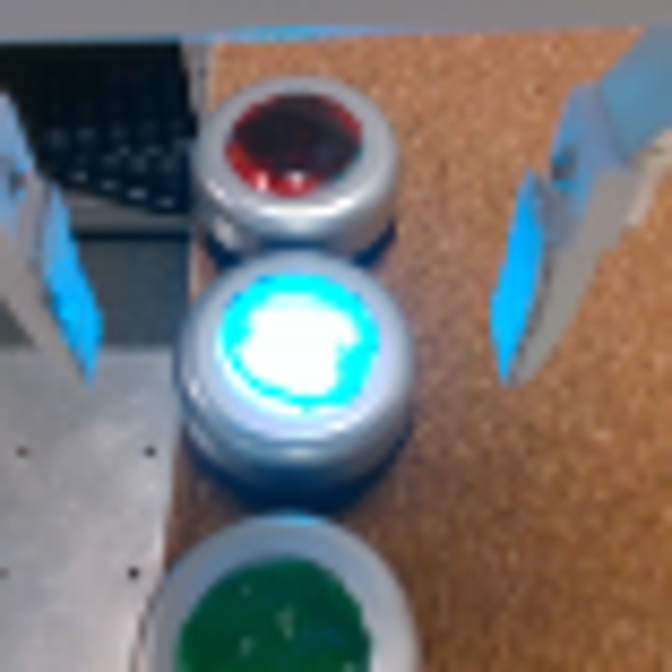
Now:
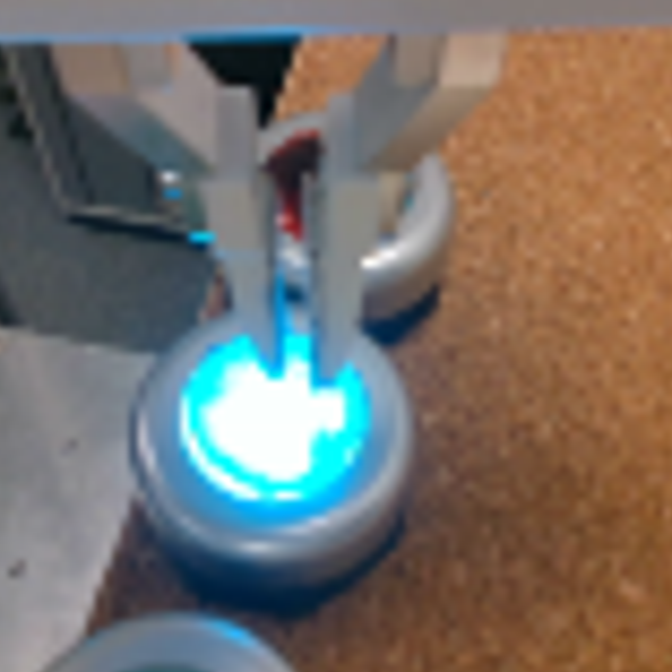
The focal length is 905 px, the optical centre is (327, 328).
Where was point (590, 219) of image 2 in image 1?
[506, 140]
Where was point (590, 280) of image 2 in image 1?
[517, 190]
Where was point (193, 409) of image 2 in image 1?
[230, 349]
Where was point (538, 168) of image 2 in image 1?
[453, 102]
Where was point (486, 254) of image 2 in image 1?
[425, 184]
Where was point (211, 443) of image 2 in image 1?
[251, 374]
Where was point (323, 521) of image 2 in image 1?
[356, 421]
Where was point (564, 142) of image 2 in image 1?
[470, 76]
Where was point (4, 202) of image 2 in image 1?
out of view
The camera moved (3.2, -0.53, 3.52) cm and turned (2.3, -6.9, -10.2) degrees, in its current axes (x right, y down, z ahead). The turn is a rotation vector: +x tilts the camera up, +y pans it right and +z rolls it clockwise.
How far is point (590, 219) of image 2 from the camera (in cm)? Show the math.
In image 1: (506, 140)
Lens distortion: small
Without the rotation = (506, 140) rotated by (-2.3, 6.9, 10.2) degrees = (649, 217)
Parallax in x = 649 - 590 = 59 px
Pixels from centre = 649 - 327 = 322 px
Depth = (focal length * move right - pixels from centre * move ahead) / parallax = (905 * 3.2 - 322 * 3.52) / 59 = (2896 - 1133.44) / 59 = 1762.56 / 59 = 29.9 cm
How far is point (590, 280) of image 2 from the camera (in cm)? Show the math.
In image 1: (517, 190)
Lens distortion: small
Without the rotation = (517, 190) rotated by (-2.3, 6.9, 10.2) degrees = (652, 269)
Parallax in x = 652 - 590 = 62 px
Pixels from centre = 652 - 327 = 325 px
Depth = (focal length * move right - pixels from centre * move ahead) / parallax = (905 * 3.2 - 325 * 3.52) / 62 = (2896 - 1144) / 62 = 1752 / 62 = 28.3 cm
